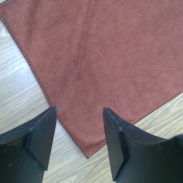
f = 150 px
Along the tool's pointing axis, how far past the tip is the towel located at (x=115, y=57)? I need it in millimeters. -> About 136 mm.
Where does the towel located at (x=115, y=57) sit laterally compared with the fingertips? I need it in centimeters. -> 6.0 cm right.
